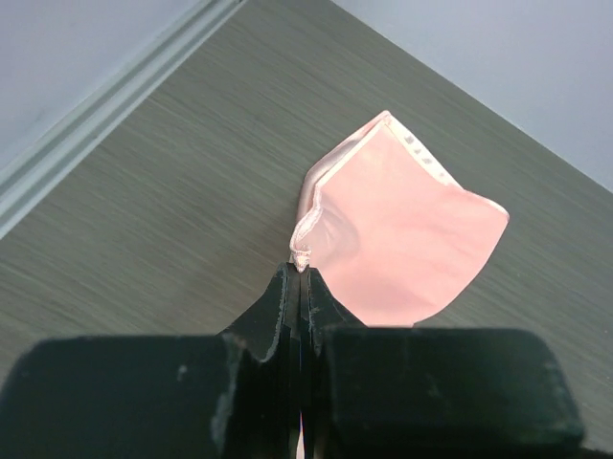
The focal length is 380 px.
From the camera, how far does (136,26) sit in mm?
447

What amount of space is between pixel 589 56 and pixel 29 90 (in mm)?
670

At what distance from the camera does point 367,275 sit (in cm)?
40.2

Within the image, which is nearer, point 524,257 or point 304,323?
point 304,323

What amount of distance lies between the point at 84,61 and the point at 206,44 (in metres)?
0.146

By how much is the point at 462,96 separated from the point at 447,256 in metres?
0.307

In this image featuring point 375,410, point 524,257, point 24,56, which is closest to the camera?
point 375,410

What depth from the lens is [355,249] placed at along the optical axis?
0.411 meters

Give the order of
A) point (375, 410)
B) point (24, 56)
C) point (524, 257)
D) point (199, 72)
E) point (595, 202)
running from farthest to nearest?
point (595, 202) > point (524, 257) > point (199, 72) > point (24, 56) > point (375, 410)

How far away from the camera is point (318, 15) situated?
1.843ft

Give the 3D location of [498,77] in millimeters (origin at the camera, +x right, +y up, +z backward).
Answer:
(294, 237, -573)

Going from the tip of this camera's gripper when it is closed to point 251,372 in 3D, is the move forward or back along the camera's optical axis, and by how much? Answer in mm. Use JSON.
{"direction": "back", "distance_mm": 108}

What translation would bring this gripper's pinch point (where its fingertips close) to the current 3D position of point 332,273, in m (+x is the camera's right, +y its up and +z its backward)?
(0.029, -0.025, -0.236)

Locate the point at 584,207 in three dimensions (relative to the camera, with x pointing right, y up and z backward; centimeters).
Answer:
(43.9, 3.9, -58.8)

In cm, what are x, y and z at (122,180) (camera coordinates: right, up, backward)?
(-18.9, 5.2, -38.1)

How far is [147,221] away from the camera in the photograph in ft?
1.224

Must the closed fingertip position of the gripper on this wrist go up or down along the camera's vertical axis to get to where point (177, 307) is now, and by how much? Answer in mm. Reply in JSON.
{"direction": "down", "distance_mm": 53}

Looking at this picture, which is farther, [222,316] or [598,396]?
[598,396]

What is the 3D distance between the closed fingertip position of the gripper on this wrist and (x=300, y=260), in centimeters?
0.8

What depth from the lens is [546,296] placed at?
49.7cm

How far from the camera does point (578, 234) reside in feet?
1.839

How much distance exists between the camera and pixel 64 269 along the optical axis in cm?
33.5

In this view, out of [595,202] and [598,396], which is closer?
[598,396]

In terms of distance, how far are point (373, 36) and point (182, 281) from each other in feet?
1.546

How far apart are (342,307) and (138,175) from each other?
350 millimetres

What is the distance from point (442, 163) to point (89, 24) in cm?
45.3

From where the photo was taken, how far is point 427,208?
44.9cm
